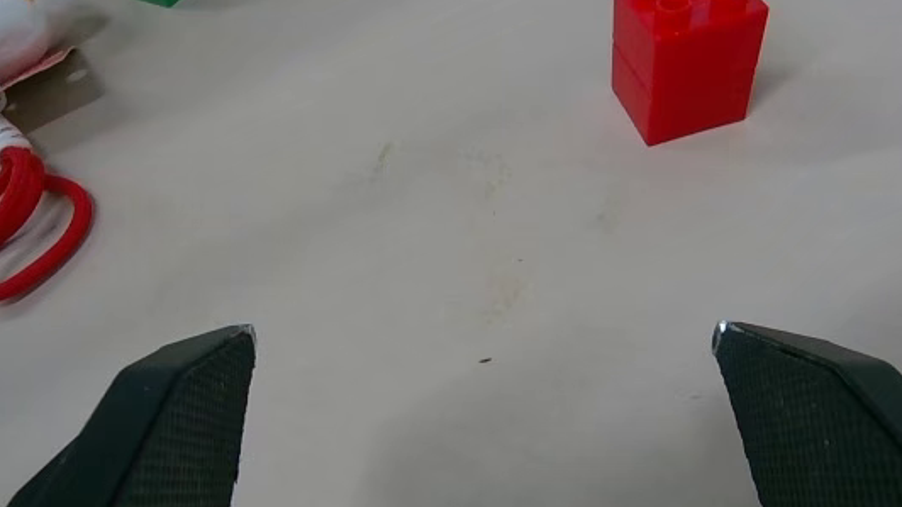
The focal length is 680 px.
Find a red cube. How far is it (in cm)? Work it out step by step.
Position in the image: (689, 44)
Opposite edges: (610, 67), (765, 22)
Size in the image = √((765 − 610)² + (67 − 22)²) = 161 px
Physical size ≈ 4.2 cm
Depth = focal length × physical size ÷ size in the image = 680 × 4.2 ÷ 161 = 17.7 cm
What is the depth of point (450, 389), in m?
0.152
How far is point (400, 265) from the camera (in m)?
0.178
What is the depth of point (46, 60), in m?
0.273
